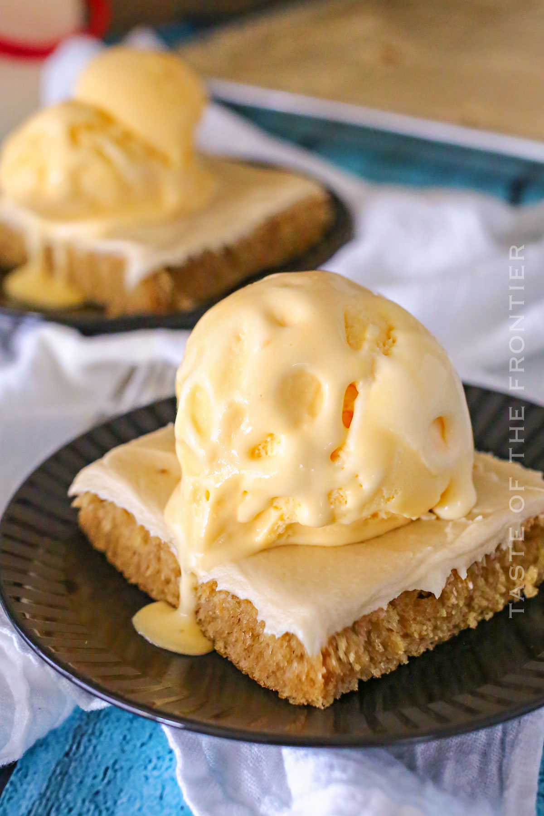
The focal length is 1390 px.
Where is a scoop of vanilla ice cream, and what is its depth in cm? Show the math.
Pixel: (313, 421)
Opposite edges: (178, 458), (458, 379)
Apparent span = √((458 − 178)² + (458 − 379)²) = 291 px
Physical span ≈ 5.8 cm
Distance = focal length × physical span / apparent span = 1390 × 5.8 / 291 = 27.7 cm
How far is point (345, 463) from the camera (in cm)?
27.6
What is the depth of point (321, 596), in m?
0.263
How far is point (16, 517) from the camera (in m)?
0.309
